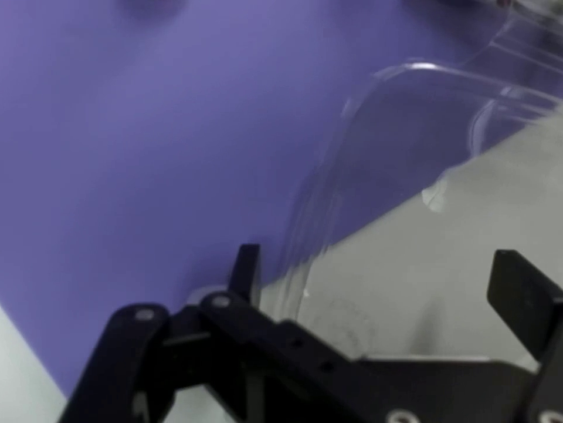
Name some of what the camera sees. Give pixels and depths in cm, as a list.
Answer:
- lid (477, 200): 20.1 cm

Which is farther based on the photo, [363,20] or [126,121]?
[363,20]

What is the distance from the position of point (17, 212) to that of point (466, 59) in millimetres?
192

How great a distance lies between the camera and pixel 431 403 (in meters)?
0.083

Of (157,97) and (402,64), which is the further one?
(402,64)

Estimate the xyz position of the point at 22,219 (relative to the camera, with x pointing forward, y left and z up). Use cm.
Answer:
(14.6, 8.5, -0.3)

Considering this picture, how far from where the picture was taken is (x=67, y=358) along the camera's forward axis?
0.500ft

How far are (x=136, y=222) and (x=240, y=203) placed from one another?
3.8 cm

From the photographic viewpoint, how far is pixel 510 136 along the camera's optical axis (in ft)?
0.675

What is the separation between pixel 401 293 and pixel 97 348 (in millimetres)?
134

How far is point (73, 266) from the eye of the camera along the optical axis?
0.151 metres

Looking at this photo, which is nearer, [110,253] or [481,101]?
[110,253]

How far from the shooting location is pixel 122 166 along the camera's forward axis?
15.4cm

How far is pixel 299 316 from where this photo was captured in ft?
0.581

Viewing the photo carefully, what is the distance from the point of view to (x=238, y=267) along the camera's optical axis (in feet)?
0.449

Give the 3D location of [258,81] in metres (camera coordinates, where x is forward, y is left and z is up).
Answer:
(0.166, 0.009, 0.050)

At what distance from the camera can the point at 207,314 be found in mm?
111

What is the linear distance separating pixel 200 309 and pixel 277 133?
8.2 centimetres
